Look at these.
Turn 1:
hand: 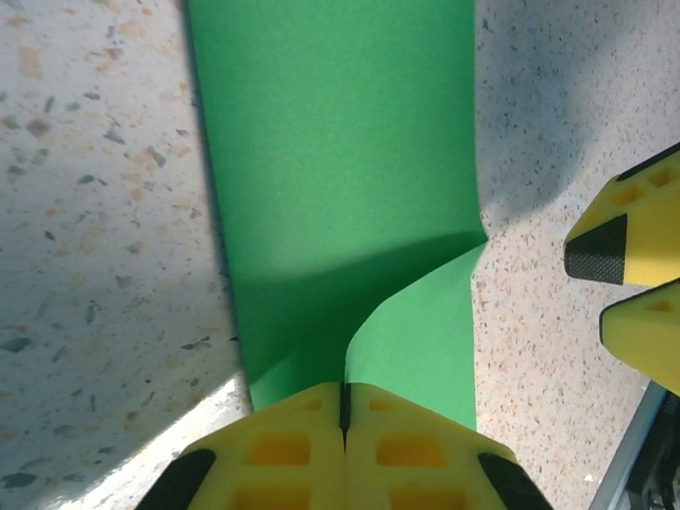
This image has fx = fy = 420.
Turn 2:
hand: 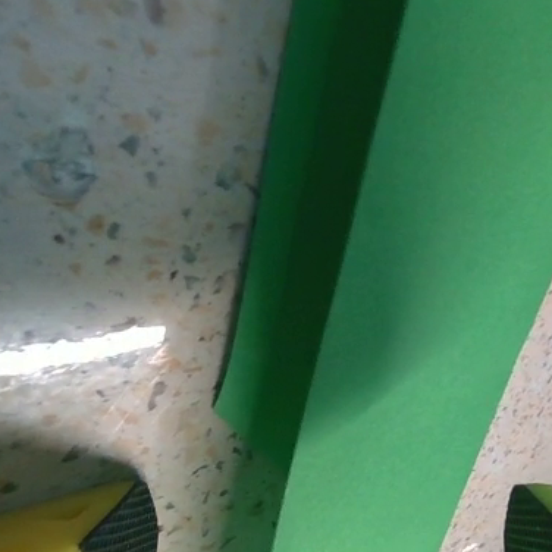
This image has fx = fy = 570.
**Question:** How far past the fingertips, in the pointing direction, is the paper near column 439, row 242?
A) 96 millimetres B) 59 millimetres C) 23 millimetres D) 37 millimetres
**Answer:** C)

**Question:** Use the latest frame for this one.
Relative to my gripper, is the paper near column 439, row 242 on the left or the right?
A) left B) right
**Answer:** B)

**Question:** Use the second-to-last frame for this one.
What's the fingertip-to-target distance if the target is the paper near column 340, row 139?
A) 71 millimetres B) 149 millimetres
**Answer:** A)

